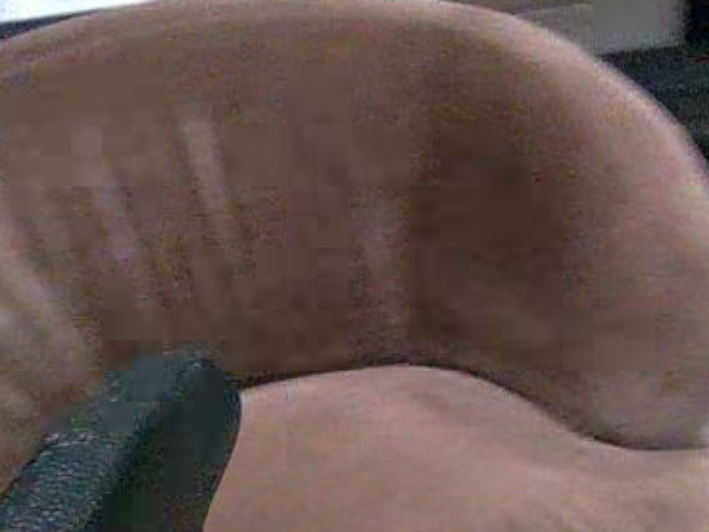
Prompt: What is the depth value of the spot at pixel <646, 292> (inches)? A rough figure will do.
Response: Roughly 23in.

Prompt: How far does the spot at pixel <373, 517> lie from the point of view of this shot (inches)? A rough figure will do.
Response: Roughly 23in.

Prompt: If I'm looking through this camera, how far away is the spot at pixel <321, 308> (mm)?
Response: Roughly 772mm.

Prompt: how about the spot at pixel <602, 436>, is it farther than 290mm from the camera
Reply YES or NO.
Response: YES.

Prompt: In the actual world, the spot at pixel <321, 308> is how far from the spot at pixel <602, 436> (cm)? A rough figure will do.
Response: Roughly 29cm.

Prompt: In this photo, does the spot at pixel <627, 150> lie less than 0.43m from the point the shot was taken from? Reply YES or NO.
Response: NO.

